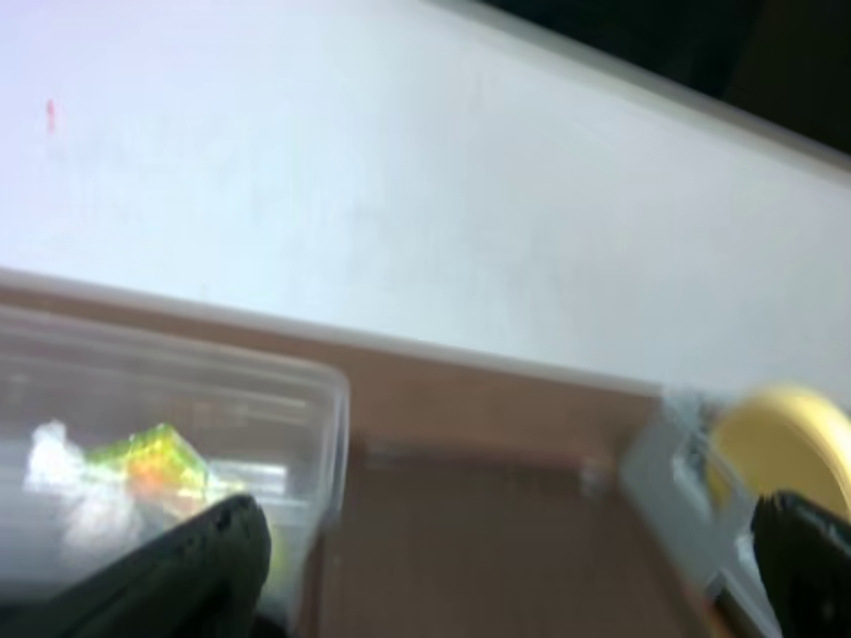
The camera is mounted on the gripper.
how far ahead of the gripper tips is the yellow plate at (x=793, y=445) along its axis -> 29.6 cm
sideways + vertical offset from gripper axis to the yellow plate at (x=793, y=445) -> right 22.6 cm, then down 21.9 cm
